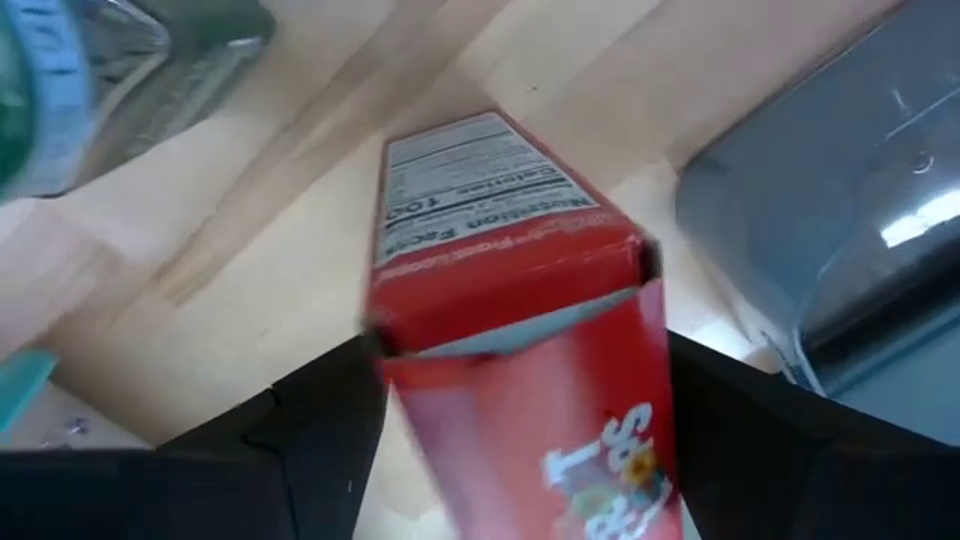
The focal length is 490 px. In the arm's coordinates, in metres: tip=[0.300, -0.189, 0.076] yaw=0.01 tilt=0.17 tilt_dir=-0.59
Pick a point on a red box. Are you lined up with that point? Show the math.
Red box: at (524, 360)
Going straight down, the gripper lands at: (525, 352)
Error right in the picture ≈ -0.010 m
Error up in the picture ≈ 0.028 m
Picture right, in the arm's axes = (cos(yaw), sin(yaw)) = (cos(0.01), sin(0.01)) = (1.000, 0.010)
Picture up, in the arm's axes = (-sin(yaw), cos(yaw)) = (-0.010, 1.000)
Move = error right · picture right + error up · picture up = -0.010 · (1.000, 0.010) + 0.028 · (-0.010, 1.000) = (-0.010, 0.028) m
New position = tip + move = (0.300, -0.189) + (-0.010, 0.028) = (0.290, -0.161) m
Length of the move = √((-0.010)² + 0.028²) = 0.030 m
Lined up (within 0.02 m)? 0.030 ≥ 0.02, so no
